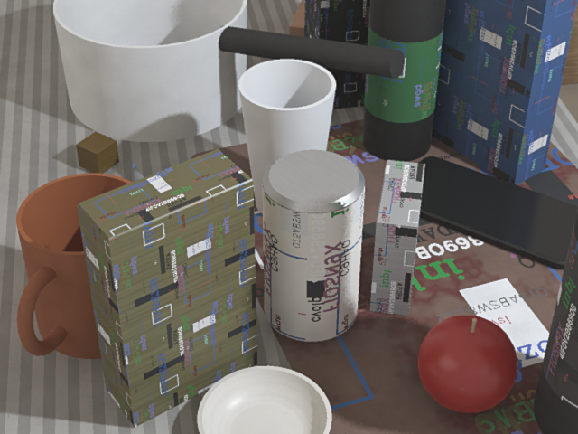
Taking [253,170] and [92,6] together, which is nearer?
[253,170]

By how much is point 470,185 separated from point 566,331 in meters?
0.261

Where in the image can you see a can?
[312,244]

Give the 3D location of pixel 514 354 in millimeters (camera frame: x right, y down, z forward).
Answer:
(141, 86, 646)

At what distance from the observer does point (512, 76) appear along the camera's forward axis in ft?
2.636

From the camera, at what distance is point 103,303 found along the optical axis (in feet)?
2.000

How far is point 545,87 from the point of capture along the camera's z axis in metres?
0.805

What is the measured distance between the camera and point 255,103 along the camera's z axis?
0.745 metres

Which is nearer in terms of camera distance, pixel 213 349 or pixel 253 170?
pixel 213 349

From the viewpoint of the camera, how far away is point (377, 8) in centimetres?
80.6

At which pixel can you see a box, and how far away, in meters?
(396, 237), 0.690 meters

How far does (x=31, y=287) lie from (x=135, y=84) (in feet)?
0.905

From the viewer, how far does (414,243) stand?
2.268 feet

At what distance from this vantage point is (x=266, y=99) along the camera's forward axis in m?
0.805

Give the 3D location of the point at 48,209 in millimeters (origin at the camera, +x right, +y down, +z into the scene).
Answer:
(-166, -5, 708)

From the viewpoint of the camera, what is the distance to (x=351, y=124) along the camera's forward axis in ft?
3.035

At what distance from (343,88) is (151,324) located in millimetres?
390

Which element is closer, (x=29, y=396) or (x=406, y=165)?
(x=29, y=396)

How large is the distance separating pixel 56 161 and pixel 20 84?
0.137 meters
